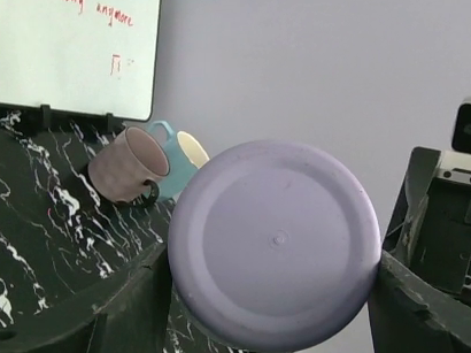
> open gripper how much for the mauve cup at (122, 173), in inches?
4.5 inches.
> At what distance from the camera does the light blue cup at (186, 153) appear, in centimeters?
74.4 centimeters.
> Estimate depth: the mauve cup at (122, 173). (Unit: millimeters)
626 millimeters.
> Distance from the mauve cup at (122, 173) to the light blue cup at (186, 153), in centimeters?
14.1 centimeters.
